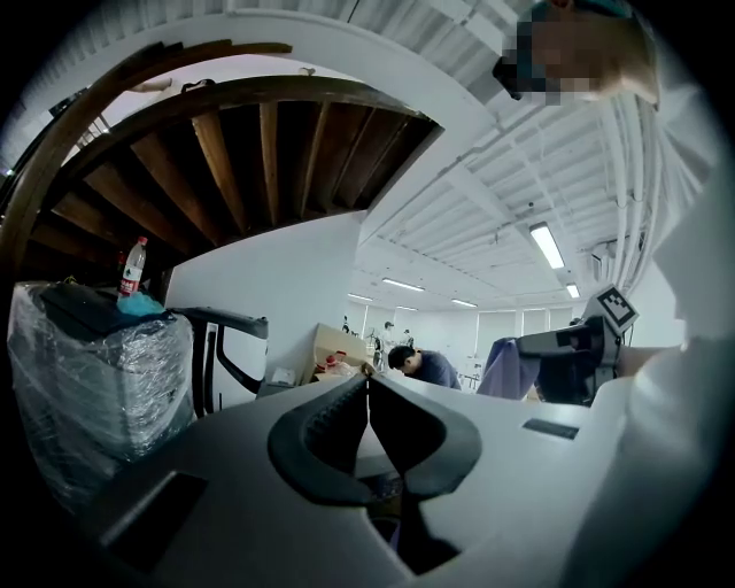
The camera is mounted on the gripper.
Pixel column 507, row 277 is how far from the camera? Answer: 314.6 cm.
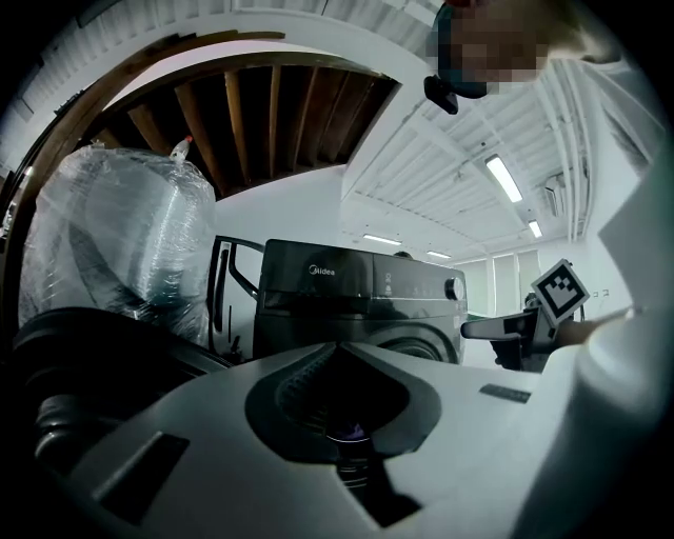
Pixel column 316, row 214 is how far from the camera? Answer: 182.9 cm.
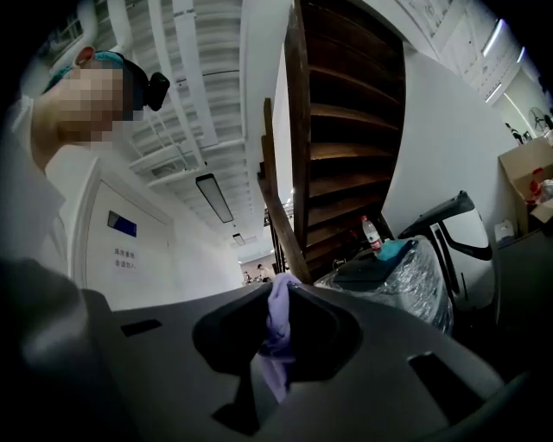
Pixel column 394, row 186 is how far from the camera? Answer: 125.8 cm.
